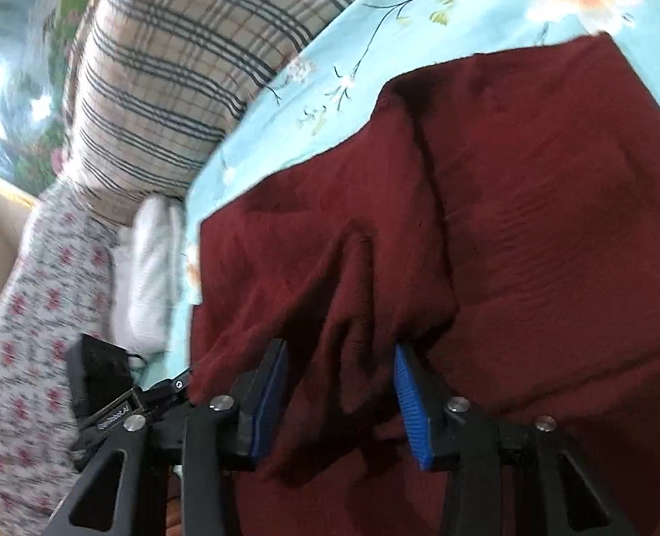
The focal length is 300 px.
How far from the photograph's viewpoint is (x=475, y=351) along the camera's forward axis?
0.389 ft

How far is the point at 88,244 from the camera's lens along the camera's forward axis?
0.595m

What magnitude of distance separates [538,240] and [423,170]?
0.074 meters

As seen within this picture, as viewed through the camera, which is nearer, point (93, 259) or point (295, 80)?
point (295, 80)

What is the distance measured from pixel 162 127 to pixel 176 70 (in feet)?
0.374

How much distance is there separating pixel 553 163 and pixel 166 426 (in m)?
0.179

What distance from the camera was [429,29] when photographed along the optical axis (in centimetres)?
18.6

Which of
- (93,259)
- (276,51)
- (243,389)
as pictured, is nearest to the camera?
(243,389)

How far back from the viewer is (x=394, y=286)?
0.131 meters

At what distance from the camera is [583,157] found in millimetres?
92

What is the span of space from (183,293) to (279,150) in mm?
321

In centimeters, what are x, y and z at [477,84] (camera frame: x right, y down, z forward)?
(9.1, -11.4, 14.7)

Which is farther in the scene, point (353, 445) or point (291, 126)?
point (291, 126)

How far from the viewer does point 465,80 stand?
0.500 feet

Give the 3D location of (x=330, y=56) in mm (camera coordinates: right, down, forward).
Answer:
(-1, -233, 274)

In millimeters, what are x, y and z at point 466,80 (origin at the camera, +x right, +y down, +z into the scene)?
(86, -120, 152)

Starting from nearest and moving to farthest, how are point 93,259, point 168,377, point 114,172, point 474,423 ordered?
1. point 474,423
2. point 168,377
3. point 114,172
4. point 93,259

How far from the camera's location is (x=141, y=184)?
518 millimetres

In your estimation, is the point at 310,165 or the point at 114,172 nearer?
the point at 310,165

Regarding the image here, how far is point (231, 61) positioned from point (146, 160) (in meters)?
0.262

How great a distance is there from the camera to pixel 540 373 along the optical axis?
0.302 feet

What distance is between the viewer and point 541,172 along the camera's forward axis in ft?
0.355

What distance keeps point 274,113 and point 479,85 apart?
0.276m
